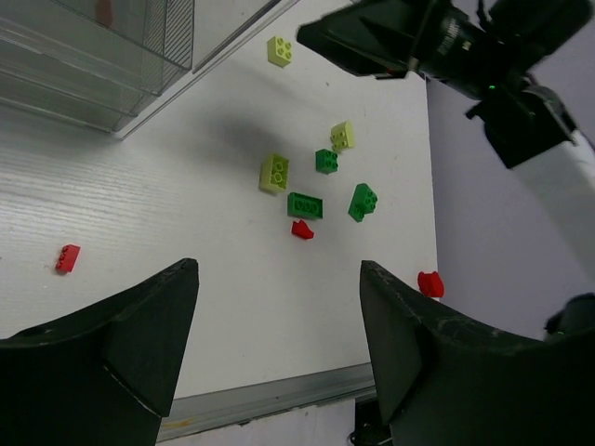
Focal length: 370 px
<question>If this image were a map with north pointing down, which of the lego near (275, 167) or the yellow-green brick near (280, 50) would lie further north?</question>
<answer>The lego</answer>
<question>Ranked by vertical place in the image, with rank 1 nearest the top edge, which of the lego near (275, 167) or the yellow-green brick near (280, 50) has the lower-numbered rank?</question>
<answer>The yellow-green brick</answer>
